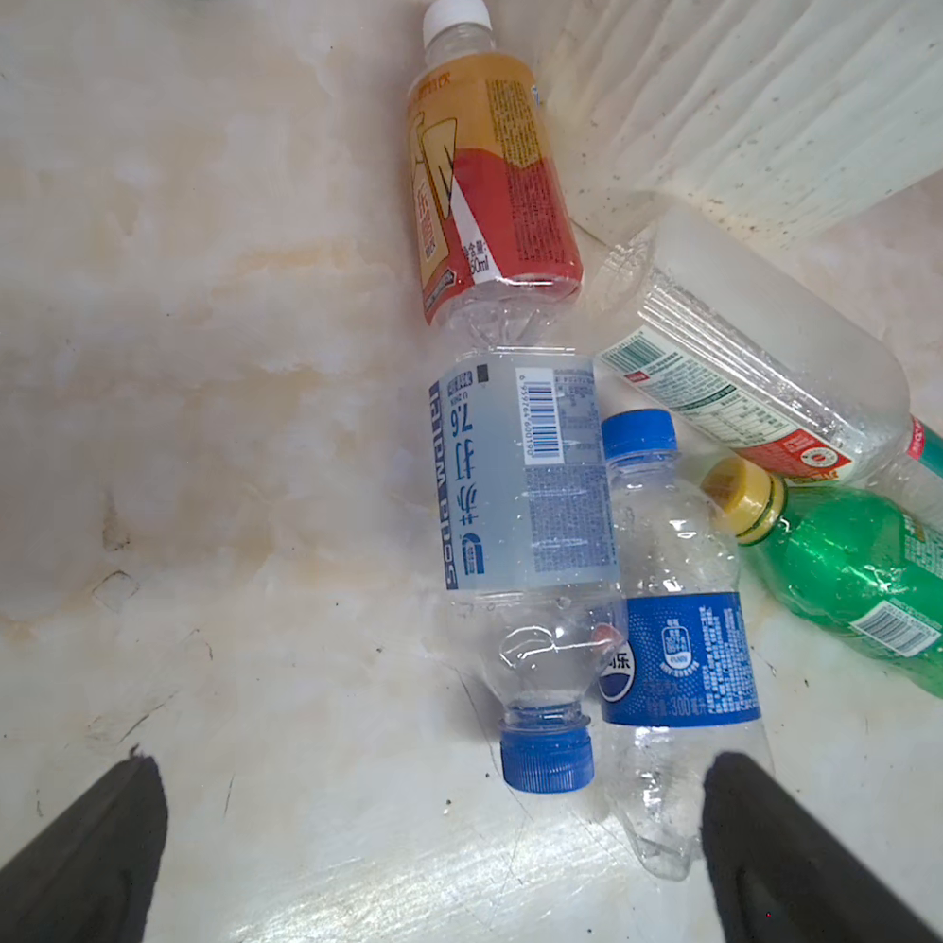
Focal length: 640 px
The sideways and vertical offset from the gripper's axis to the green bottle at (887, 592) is 18 centimetres to the right and 7 centimetres down.
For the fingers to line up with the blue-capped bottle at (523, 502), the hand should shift 3 centimetres to the right.
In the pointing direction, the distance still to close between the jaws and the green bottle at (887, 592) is 13 centimetres.
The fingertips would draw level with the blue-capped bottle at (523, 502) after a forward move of 12 centimetres.
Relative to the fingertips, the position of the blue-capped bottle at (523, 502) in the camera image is higher.
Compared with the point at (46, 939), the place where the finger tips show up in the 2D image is higher.
